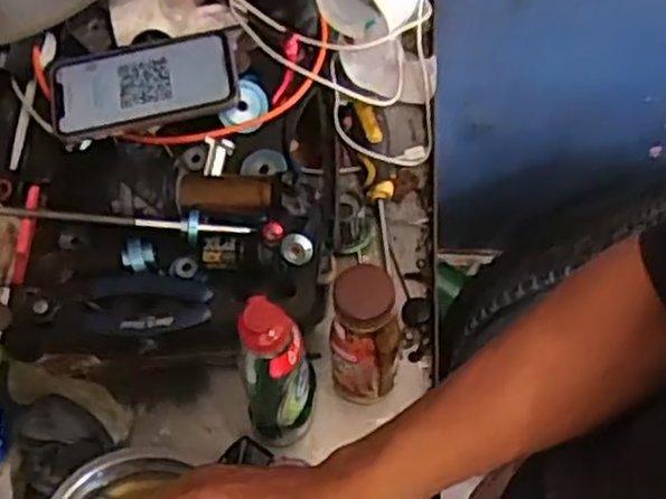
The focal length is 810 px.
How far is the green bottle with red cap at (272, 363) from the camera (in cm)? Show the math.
Edge pixels: (260, 295), (288, 447)
Actual size ≈ 10.6 cm
Size in pixels = √((288 − 260)² + (447 − 295)²) = 155 px
Distance = focal length × actual size / size in pixels = 810 × 10.6 / 155 = 55.4 cm
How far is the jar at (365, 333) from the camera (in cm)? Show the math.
Edge pixels: (365, 262), (365, 405)
Actual size ≈ 10.0 cm
Size in pixels = 405 − 262 = 143 px
Distance = focal length × actual size / size in pixels = 810 × 10.0 / 143 = 56.6 cm
